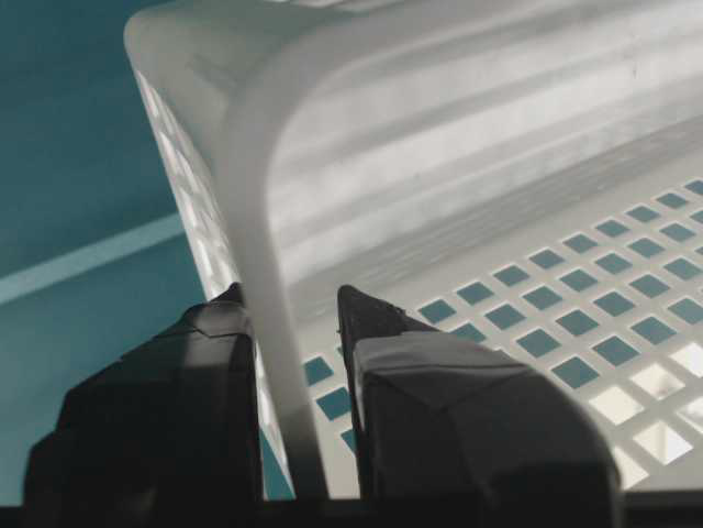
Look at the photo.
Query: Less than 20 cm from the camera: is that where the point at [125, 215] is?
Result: No.
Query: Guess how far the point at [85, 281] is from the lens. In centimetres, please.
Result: 37.1 cm from the camera.
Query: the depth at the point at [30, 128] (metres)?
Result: I'd say 0.329 m.
